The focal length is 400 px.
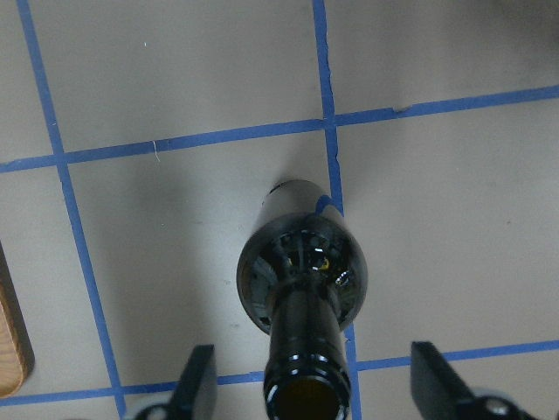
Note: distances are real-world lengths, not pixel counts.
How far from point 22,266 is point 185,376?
0.366 metres

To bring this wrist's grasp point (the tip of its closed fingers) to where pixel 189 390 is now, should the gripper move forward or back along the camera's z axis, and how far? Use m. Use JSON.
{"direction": "back", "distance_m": 0.042}

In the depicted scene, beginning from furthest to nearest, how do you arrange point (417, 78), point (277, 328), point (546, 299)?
point (546, 299), point (417, 78), point (277, 328)

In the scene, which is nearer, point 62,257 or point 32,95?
point 32,95

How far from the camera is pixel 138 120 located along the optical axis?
372 mm

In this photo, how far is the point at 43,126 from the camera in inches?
14.84

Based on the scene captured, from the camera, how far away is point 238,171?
0.378 metres

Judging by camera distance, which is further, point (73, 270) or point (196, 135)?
point (73, 270)

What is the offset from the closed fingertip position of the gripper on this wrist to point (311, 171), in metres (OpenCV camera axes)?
(0.014, -0.093, 0.216)

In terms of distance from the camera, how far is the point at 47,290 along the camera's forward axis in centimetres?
41.1

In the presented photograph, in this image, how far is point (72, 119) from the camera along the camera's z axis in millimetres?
374

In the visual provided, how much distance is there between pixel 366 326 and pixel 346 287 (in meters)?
0.209

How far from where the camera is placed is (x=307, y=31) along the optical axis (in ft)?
1.151

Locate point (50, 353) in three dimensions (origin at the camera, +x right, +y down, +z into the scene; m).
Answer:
(-0.248, 0.154, 0.425)

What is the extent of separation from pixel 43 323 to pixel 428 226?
402 millimetres

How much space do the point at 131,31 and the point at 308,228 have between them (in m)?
0.262

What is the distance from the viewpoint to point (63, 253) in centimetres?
40.2

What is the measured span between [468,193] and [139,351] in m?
0.363

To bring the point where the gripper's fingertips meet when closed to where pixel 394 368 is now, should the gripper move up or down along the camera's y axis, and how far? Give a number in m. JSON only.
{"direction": "down", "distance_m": 0.105}

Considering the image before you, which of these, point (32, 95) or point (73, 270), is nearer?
point (32, 95)

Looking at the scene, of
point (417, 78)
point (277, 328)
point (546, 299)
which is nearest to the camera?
point (277, 328)

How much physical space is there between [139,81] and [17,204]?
0.566 feet

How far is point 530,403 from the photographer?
41.4 cm

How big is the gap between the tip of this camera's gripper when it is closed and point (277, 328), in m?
0.025

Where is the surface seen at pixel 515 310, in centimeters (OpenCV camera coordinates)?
(22.6, 10.1, 39.4)

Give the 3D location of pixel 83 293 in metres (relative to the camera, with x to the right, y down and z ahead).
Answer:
(-0.205, 0.088, 0.410)

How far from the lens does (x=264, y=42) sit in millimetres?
354
